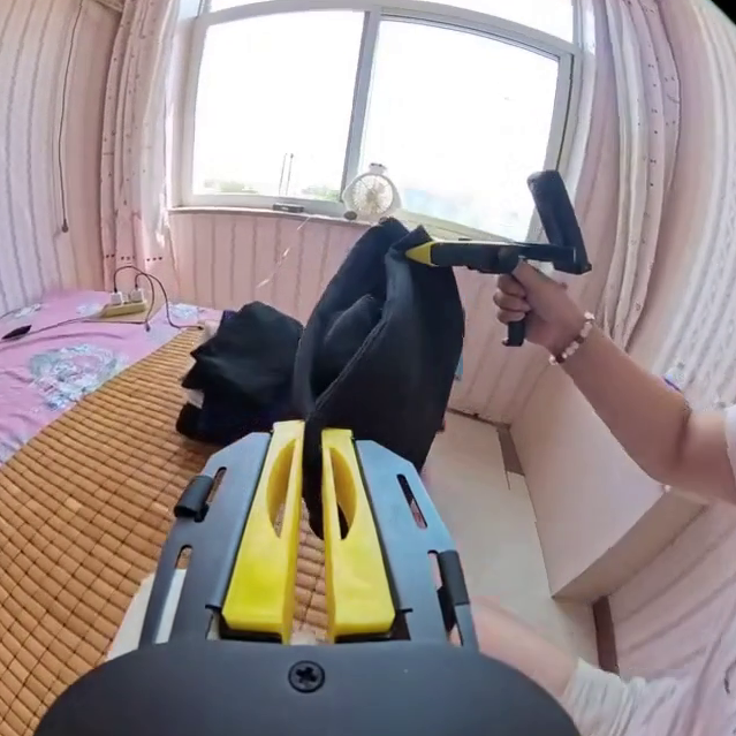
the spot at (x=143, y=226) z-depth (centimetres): 147.9
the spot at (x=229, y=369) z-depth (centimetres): 59.5
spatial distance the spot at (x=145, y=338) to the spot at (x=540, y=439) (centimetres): 184.9
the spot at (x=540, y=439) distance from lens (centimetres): 157.4
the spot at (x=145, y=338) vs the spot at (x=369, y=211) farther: spot at (x=369, y=211)
